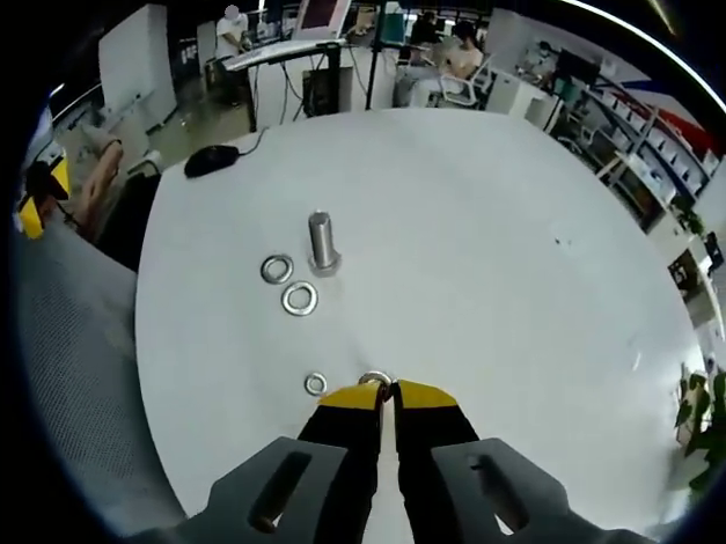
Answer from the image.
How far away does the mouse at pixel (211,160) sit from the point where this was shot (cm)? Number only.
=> 33.0
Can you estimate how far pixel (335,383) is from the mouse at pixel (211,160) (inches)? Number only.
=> 15.6
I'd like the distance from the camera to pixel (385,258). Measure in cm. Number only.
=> 25.8
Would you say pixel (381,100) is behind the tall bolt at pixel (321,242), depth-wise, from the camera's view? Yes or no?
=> yes
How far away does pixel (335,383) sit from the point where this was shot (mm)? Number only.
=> 188
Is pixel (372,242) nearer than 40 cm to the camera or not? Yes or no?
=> yes
